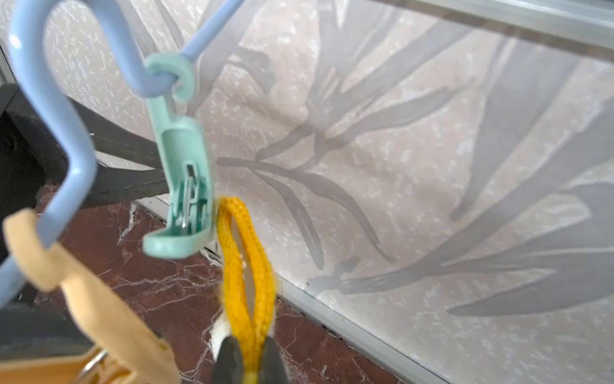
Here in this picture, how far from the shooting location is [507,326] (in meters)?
0.376

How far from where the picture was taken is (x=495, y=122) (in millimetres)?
260

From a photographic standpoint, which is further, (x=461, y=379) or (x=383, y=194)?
(x=461, y=379)

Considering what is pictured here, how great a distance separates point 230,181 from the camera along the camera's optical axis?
1.448 feet

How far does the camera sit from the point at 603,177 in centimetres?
25.5

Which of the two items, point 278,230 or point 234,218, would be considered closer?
point 234,218

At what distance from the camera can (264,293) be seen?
10.2 cm

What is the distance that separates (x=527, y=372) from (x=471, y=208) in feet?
0.603

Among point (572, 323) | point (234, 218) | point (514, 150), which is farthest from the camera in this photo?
point (572, 323)

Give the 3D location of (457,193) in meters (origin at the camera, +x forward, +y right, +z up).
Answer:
(0.310, 0.112, 0.001)

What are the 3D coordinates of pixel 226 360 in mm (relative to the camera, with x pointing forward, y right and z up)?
(88, -19, -36)

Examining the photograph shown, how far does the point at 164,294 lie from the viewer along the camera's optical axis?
0.451 metres

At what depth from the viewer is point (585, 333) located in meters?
0.342

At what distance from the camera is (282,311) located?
18.21 inches

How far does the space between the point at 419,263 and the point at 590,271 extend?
0.396 ft

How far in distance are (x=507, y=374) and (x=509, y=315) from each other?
0.272ft

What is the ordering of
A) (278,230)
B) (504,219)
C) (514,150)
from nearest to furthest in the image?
(514,150)
(504,219)
(278,230)

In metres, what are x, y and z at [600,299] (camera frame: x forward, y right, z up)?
(0.315, 0.205, -0.068)

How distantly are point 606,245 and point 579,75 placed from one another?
119 mm

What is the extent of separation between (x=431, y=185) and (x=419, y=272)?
0.104m

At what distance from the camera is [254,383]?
85mm

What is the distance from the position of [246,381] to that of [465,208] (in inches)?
10.59

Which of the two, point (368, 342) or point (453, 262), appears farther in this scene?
point (368, 342)
